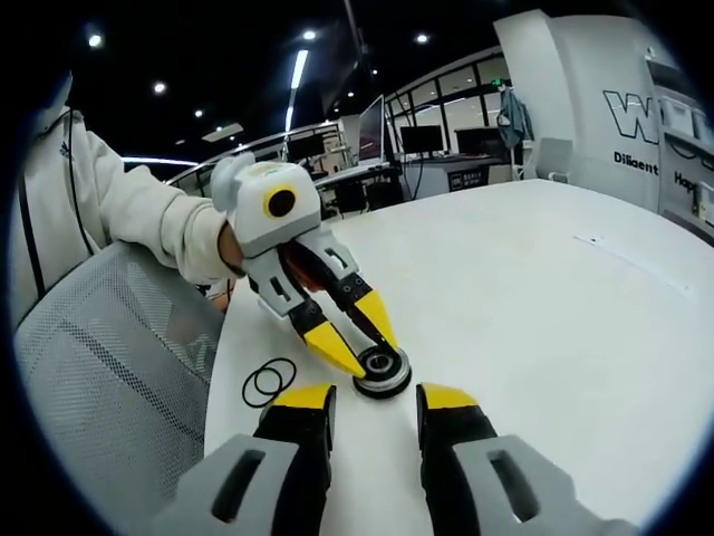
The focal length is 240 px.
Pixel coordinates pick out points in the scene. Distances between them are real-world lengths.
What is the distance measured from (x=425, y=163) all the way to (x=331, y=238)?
2.154m

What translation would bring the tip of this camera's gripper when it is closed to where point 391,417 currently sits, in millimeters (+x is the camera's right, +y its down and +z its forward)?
(11, 35, 14)

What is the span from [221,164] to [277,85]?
4.338m

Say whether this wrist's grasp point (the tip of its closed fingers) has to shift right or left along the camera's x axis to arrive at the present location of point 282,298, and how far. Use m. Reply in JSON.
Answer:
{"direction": "left", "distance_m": 0.067}

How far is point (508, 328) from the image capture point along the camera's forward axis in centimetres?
18.2

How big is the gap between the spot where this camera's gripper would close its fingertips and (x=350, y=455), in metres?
0.055

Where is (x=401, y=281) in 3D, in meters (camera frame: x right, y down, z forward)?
(0.041, 0.009, 0.289)

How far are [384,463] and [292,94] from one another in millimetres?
4622

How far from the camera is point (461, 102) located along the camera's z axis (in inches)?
113.96

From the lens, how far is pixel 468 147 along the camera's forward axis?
2.895 meters

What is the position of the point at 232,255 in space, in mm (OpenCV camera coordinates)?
(-129, -18, 199)

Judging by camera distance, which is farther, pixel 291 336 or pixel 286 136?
pixel 286 136

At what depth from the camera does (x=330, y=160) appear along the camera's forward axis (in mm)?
4113

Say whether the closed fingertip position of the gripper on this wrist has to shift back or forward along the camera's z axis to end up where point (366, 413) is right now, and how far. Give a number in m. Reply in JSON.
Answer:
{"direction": "forward", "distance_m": 0.020}

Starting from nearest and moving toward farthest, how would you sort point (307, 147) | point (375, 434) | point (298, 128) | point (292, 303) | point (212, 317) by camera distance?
point (375, 434) < point (292, 303) < point (212, 317) < point (307, 147) < point (298, 128)

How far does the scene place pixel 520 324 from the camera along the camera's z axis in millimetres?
182

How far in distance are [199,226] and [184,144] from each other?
5.574m

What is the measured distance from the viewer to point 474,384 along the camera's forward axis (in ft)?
0.478

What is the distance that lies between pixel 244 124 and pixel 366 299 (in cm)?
556.6

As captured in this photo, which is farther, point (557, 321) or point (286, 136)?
point (286, 136)

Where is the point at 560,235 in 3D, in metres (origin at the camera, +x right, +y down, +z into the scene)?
(0.340, -0.070, 0.312)

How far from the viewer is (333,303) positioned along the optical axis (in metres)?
0.278

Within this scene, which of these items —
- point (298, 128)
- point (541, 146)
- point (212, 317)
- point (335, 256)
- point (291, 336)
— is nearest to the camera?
point (335, 256)

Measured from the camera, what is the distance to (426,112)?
145.11 inches

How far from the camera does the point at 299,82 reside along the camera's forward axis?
2.707 meters

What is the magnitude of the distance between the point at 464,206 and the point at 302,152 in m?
3.490

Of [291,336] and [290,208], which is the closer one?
[290,208]
